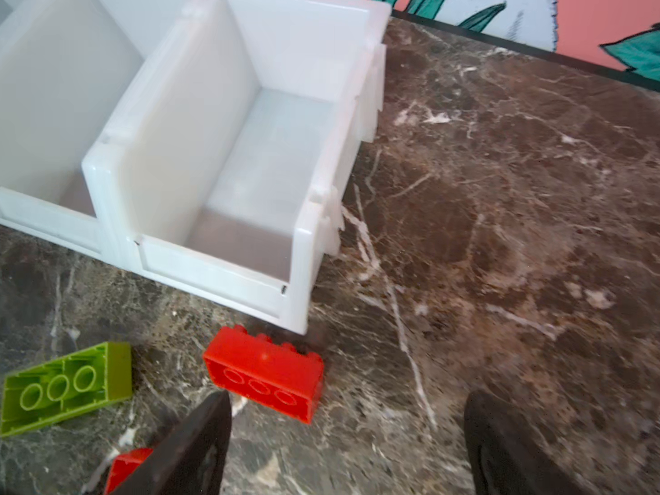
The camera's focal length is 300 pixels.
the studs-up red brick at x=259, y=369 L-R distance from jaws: 4.3 centimetres to the left
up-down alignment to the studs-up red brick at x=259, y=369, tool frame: 4.4 centimetres down
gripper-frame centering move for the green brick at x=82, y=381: 15.6 centimetres to the left; 6.8 centimetres down
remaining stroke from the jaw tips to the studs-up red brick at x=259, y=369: 5.1 centimetres
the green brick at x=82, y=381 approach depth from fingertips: 6.5 centimetres
